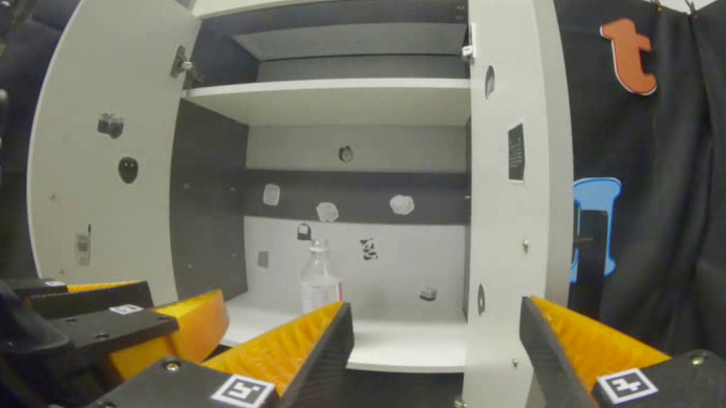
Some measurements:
Q1. What depth does the camera see the surface at x=165, y=25 at? Give it in cm. Digits only.
A1. 39.4

Q2. Depth of the surface at x=354, y=95 from the viewer? Give it in cm. Digits only.
A2. 48.5

Q3. Please report the distance between the lens and the surface at x=685, y=42. Give it in cm. Digits only.
A3. 54.9

Q4. I'd like the distance from the camera to the surface at x=319, y=296. Give it in cm. Digits only.
A4. 48.6

Q5. Would you say the surface at x=678, y=144 is behind the surface at x=252, y=369, depth-wise, from the camera's view?
A5. Yes

Q6. Estimate how far the surface at x=252, y=369 lies from the surface at x=354, y=95 in the physical scene. Give it in cm. Digits only.
A6. 46.0

Q7. Give me the range from the camera to the surface at x=398, y=280. Give it in cm. Digits only.
A7. 70.7

Q8. Please determine how far apart the surface at x=398, y=280 and the surface at x=165, y=25 are. Give it in cm. Digits only.
A8. 70.1

